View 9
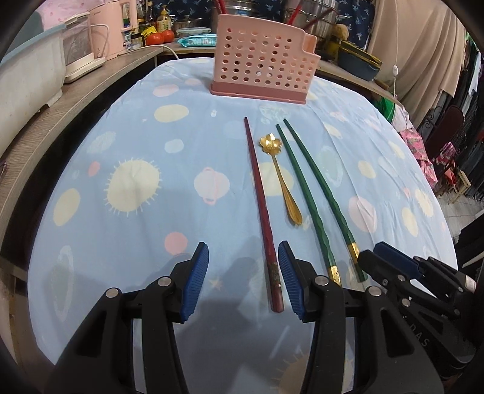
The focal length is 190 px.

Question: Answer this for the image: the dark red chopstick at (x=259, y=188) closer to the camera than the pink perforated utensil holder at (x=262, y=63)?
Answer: yes

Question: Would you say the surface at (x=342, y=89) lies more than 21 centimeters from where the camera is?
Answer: yes

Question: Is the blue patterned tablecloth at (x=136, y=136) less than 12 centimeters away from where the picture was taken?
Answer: no

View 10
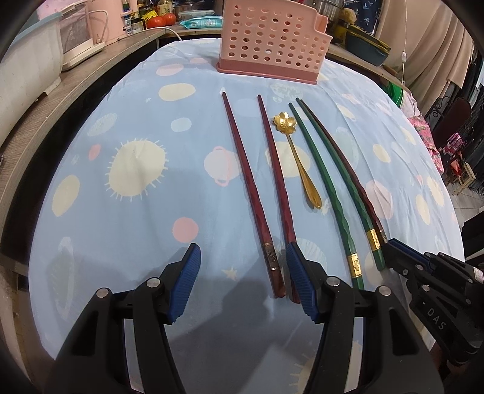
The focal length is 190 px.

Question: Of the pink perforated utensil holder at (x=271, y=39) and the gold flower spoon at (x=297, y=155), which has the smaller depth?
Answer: The gold flower spoon is the nearer one.

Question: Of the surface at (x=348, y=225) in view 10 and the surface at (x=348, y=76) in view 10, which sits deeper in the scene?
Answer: That would be the surface at (x=348, y=76) in view 10.

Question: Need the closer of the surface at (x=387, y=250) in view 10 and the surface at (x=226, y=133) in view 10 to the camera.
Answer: The surface at (x=387, y=250) in view 10 is the nearer one.

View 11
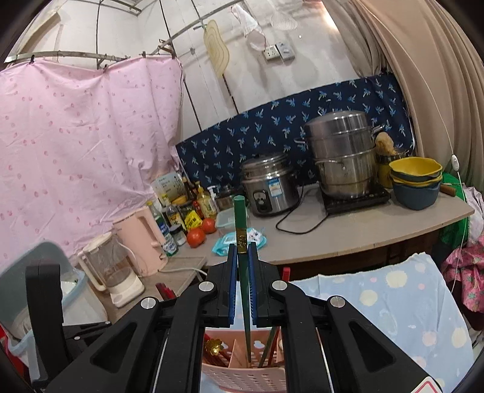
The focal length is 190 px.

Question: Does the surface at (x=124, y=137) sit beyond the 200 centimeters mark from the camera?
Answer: no

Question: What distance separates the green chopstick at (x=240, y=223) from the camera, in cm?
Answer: It's about 10.8 centimeters away.

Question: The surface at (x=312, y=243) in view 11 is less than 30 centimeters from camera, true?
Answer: no

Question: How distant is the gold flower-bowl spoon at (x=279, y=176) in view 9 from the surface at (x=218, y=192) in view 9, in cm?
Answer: They're about 6.9 centimeters apart.

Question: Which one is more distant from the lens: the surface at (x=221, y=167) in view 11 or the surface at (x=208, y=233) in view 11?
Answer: Probably the surface at (x=221, y=167) in view 11.

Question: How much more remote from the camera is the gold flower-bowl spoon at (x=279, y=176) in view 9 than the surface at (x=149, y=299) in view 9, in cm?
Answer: Approximately 13.5 centimeters.

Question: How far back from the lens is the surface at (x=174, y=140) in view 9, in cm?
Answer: It's roughly 20.7 centimeters from the lens.

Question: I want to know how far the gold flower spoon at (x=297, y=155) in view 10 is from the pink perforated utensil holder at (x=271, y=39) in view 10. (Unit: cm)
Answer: 20.0 centimeters

